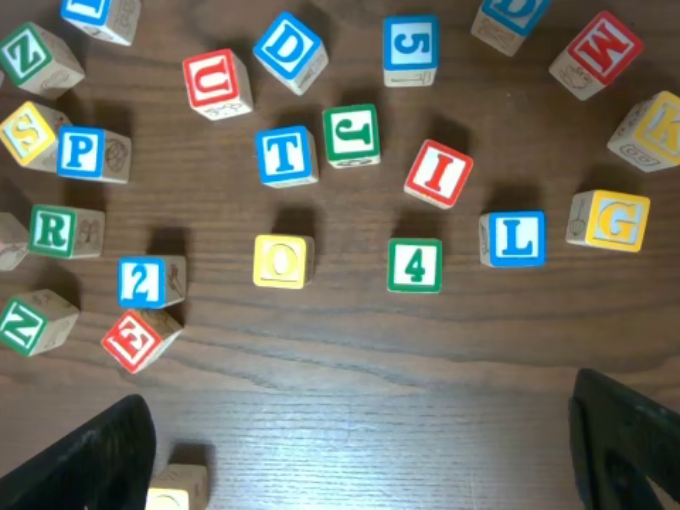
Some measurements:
**distance camera point x=313, y=482**
12.0 inches

**distance from camera to point x=106, y=292?**
12.4 inches

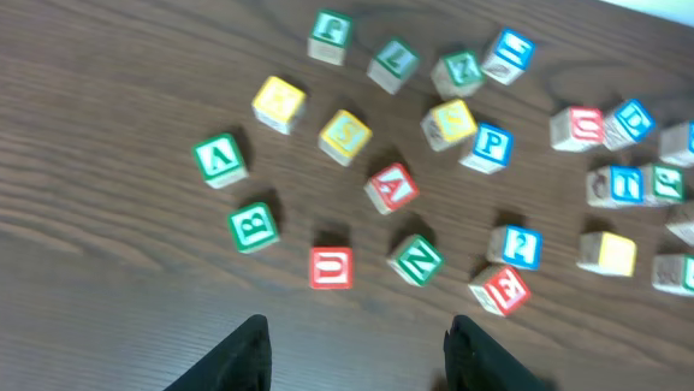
**distance camera point x=138, y=46**
13.3 inches

**distance from camera to point x=449, y=12?**
14.8 inches

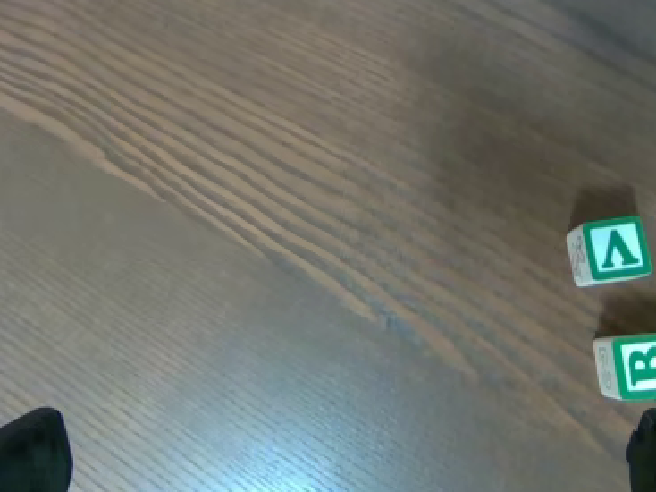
**distance camera point x=310, y=480**
12.6 inches

**distance from camera to point x=379, y=262?**
13.2 inches

